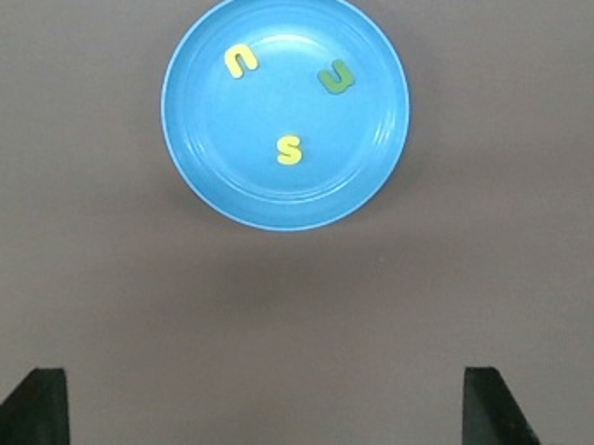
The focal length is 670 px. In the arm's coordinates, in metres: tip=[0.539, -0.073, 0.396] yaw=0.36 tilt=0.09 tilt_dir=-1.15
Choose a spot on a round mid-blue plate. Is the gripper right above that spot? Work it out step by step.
Round mid-blue plate: pixel (283, 87)
Going straight down, the gripper lands at: (294, 118)
Error right in the picture ≈ -0.009 m
Error up in the picture ≈ 0.025 m
Picture right, in the arm's axes = (cos(yaw), sin(yaw)) = (cos(0.36), sin(0.36)) = (0.936, 0.352)
Picture up, in the arm's axes = (-sin(yaw), cos(yaw)) = (-0.352, 0.936)
Move = error right * picture right + error up * picture up = -0.009 * (0.936, 0.352) + 0.025 * (-0.352, 0.936) = (-0.017, 0.020) m
Goal = tip + move = (0.539, -0.073) + (-0.017, 0.020) = (0.522, -0.053) m
Length of the move = sqrt((-0.017)^2 + 0.020^2) = 0.026 m
Lined up (within 0.02 m)? 0.026 >= 0.02, so no
